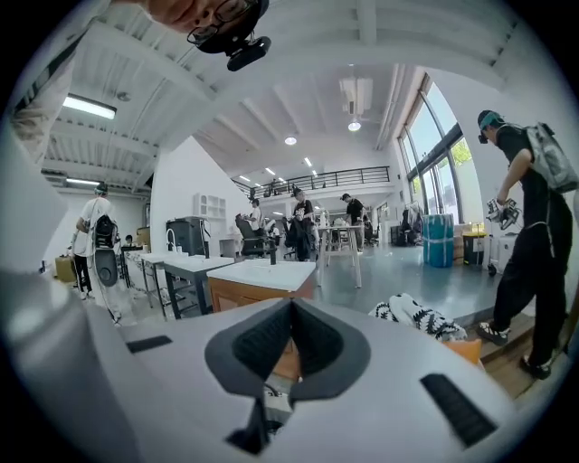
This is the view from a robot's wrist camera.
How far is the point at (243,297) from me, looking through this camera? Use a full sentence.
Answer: From where the picture was taken, the point at (243,297) is about 2.2 feet away.
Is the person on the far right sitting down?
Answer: No, they're standing.
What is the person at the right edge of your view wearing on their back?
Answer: There is a grey backpack on that person's back.
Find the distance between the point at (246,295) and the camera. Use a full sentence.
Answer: The z-distance from the camera to the point at (246,295) is 2.2 feet.
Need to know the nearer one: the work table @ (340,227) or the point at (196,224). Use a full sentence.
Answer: In the comparison between the work table @ (340,227) and the point at (196,224), the closer to the camera is the work table @ (340,227).
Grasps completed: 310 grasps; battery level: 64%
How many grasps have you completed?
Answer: I have completed 310 grasps.
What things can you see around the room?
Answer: I can see several people, tables, an office chair, a blue barrel, a black-and-white patterned cloth, large windows and ceiling lights.
